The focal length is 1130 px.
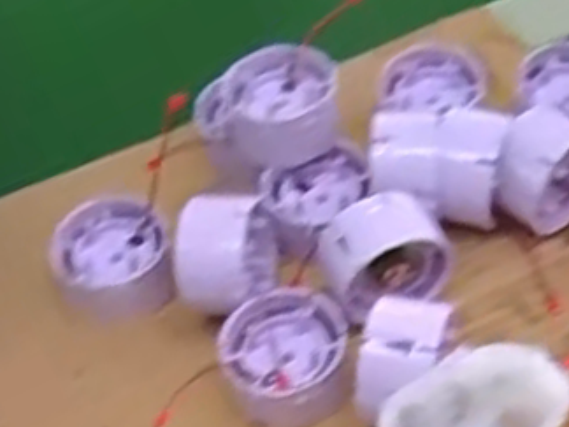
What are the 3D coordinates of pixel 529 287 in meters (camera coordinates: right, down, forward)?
(0.097, 0.029, 0.442)

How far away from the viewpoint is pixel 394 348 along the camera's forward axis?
15.03 inches

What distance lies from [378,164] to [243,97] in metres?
0.067

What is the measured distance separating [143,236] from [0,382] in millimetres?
80

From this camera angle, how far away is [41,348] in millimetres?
457

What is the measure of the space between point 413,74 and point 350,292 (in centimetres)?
12.2

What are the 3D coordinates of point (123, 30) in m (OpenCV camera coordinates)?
(-0.163, -0.187, 1.180)

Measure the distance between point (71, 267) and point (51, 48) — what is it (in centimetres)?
75.7

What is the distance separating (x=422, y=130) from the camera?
445 mm

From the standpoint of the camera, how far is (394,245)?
422mm

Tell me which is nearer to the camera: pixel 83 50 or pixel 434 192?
pixel 434 192

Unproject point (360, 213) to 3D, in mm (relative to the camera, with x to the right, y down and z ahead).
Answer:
(29, 0, 422)

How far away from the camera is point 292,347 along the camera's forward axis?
422mm

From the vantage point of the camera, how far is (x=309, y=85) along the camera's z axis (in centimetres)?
47.1

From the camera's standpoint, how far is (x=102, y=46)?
1.182 m

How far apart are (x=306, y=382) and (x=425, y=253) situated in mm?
68

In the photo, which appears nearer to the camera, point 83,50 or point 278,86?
point 278,86

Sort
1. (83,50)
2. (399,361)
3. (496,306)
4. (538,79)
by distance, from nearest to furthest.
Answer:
1. (399,361)
2. (496,306)
3. (538,79)
4. (83,50)

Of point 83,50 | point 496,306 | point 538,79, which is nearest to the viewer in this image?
point 496,306

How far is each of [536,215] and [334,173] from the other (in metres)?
0.088

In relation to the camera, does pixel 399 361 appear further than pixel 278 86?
No

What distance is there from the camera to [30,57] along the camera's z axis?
45.99 inches

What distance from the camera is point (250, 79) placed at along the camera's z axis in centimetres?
47.4
